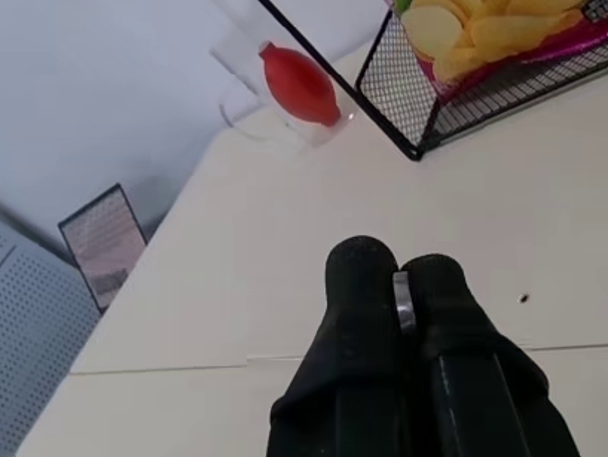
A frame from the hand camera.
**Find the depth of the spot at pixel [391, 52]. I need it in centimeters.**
39.5

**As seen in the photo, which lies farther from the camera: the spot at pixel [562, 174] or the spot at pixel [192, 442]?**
spot at pixel [192, 442]

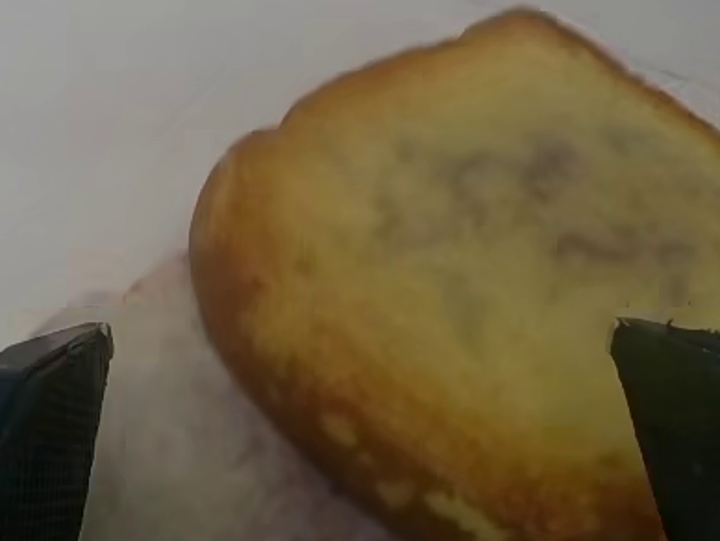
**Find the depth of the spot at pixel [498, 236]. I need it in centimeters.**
13.4

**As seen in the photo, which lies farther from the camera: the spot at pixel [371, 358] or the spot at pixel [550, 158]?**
spot at pixel [550, 158]

